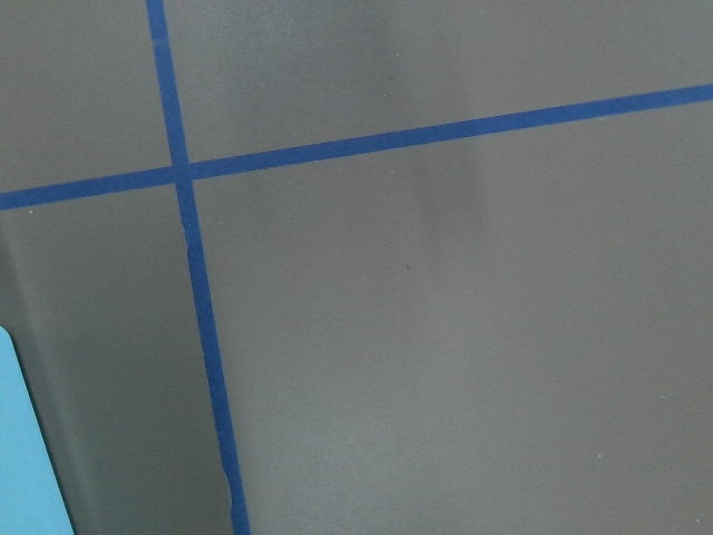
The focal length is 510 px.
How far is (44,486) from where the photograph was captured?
0.285 m

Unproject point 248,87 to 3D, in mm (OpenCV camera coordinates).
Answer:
(-65, -107, 308)

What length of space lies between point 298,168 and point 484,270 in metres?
0.130

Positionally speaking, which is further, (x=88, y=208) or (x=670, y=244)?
(x=670, y=244)

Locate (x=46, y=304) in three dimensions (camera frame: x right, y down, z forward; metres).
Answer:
(-0.184, 0.023, 0.304)

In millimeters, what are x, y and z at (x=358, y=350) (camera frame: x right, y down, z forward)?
(1, 52, 316)

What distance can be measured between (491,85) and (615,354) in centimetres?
18.6

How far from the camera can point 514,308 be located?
1.050 ft

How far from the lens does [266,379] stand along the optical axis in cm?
31.3

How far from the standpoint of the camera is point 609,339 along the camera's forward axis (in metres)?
0.324

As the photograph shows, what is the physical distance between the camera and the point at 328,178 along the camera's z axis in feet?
1.023

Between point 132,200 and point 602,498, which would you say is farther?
point 602,498

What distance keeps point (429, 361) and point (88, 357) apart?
20.5 centimetres

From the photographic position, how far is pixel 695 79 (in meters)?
0.322

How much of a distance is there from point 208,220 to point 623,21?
0.284 m

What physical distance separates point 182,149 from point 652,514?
0.373 m

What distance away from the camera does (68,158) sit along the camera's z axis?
30.3cm

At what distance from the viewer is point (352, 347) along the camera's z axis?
0.315 m

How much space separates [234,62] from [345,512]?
28.2 centimetres

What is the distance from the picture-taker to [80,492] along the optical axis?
0.308m

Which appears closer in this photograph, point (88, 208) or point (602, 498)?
point (88, 208)
